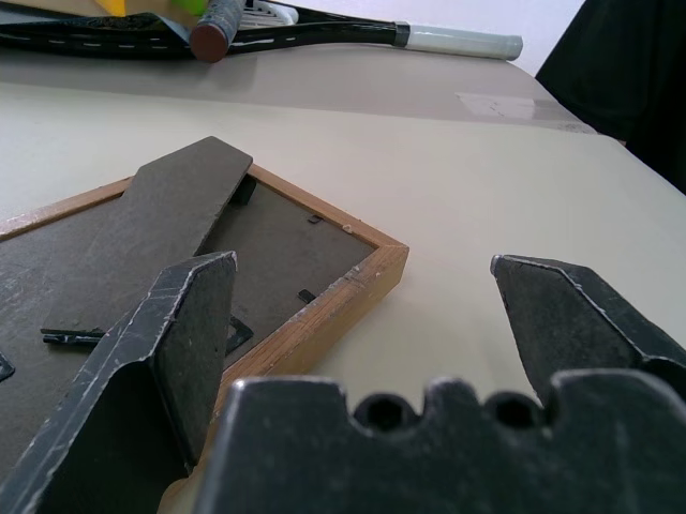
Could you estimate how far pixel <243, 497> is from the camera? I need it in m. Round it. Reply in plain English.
The camera sees pixel <243, 497> at a depth of 0.04 m.
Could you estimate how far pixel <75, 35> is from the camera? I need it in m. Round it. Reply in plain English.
The camera sees pixel <75, 35> at a depth of 0.31 m.
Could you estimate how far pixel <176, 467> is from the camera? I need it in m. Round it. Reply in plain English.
The camera sees pixel <176, 467> at a depth of 0.07 m.
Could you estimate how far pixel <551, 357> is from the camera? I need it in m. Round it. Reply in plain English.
The camera sees pixel <551, 357> at a depth of 0.08 m.
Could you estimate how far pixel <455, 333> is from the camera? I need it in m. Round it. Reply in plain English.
The camera sees pixel <455, 333> at a depth of 0.17 m.
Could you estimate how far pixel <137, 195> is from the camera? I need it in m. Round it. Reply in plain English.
The camera sees pixel <137, 195> at a depth of 0.17 m.
